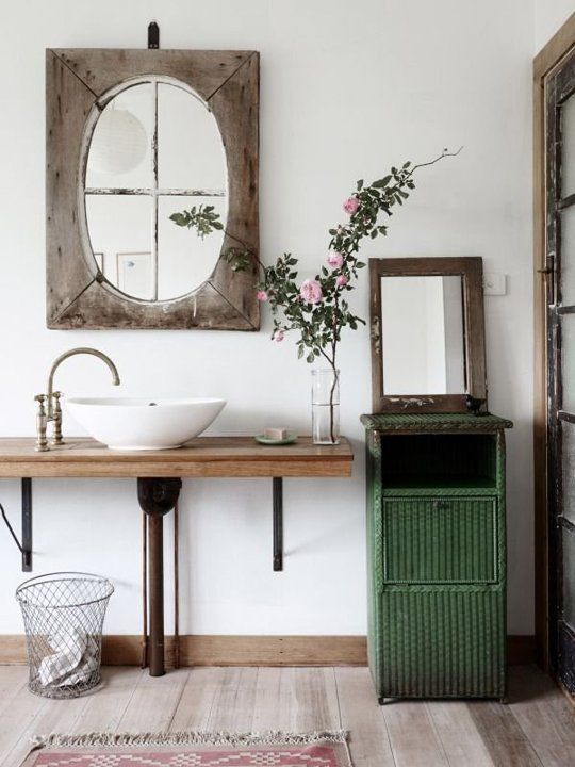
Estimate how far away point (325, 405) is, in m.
2.758
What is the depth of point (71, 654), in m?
2.723
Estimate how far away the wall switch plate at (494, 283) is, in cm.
293.4
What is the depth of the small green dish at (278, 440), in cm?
272.1
